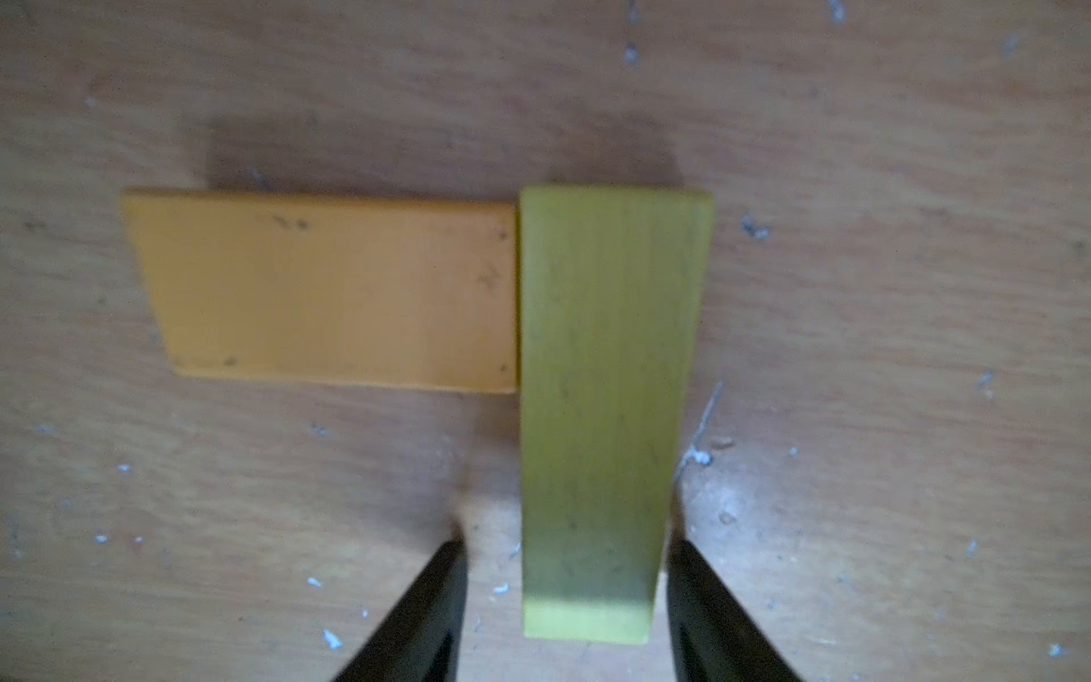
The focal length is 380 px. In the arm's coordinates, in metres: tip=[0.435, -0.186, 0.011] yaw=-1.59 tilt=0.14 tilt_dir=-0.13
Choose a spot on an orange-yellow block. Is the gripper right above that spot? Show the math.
Orange-yellow block: pixel (286, 263)
Spot straight below the gripper: (558, 561)
Offset right in the picture ≈ -0.043 m
Offset up in the picture ≈ 0.070 m
Picture right, in the arm's axes = (cos(yaw), sin(yaw)) = (cos(-1.59), sin(-1.59)) = (-0.019, -1.000)
Picture up, in the arm's axes = (-sin(yaw), cos(yaw)) = (1.000, -0.019)
Move = offset right × picture right + offset up × picture up = -0.043 × (-0.019, -1.000) + 0.070 × (1.000, -0.019) = (0.071, 0.042) m
Goal = tip + move = (0.435, -0.186) + (0.071, 0.042) = (0.506, -0.144) m
Distance to move = √(0.071² + 0.042²) = 0.082 m
Lined up (within 0.02 m)? 0.082 ≥ 0.02, so no
